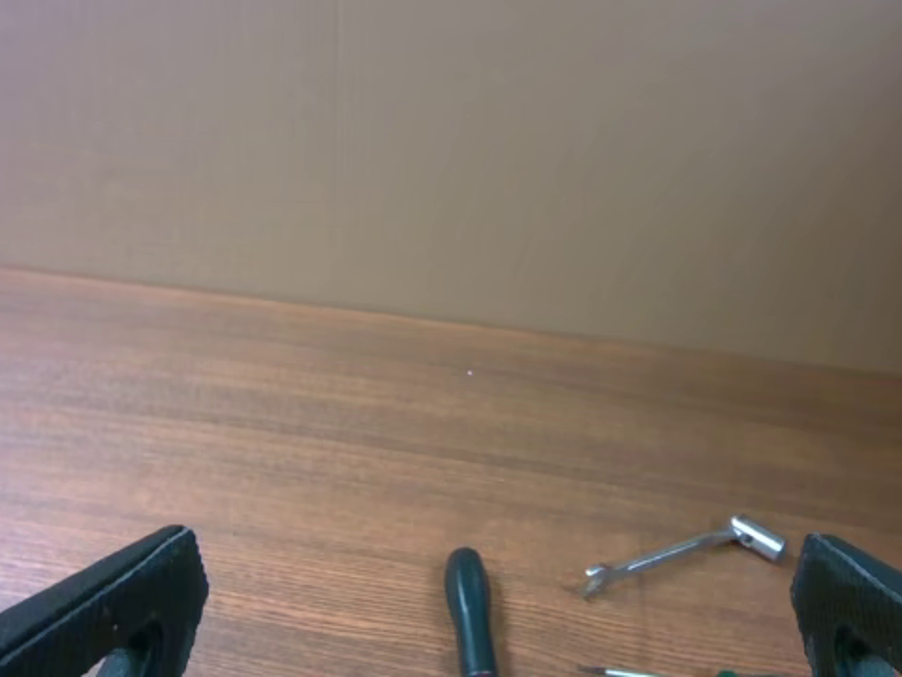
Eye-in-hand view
Scanning the picture left to right like English text, which would you reach first, the bare-metal L-shaped key at pixel (748, 535) or the green-handled screwdriver at pixel (468, 591)? the green-handled screwdriver
From the camera's perspective, if the gripper moves sideways to knock the bare-metal L-shaped key at pixel (748, 535) aside, is the gripper side farthest from the bare-metal L-shaped key at pixel (748, 535) its left or right? left
